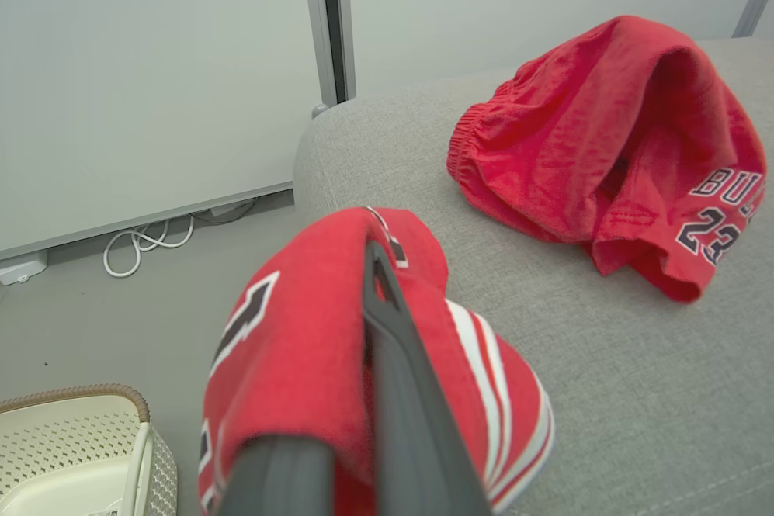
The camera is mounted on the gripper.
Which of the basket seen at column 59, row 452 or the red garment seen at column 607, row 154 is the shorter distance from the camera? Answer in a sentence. Looking at the basket seen at column 59, row 452 and the red garment seen at column 607, row 154, what sits nearer the lens is the red garment.
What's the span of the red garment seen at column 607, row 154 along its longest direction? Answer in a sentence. Judging from the image, the red garment seen at column 607, row 154 is about 17.6 cm long.
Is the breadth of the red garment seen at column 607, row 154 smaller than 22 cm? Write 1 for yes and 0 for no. 1
